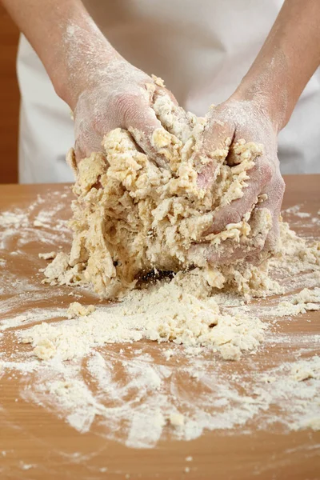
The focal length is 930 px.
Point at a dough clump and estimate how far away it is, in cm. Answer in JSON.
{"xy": [158, 209], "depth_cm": 95.9}
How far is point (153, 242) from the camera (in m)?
0.987
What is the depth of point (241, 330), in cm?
88.8
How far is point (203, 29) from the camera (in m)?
1.280
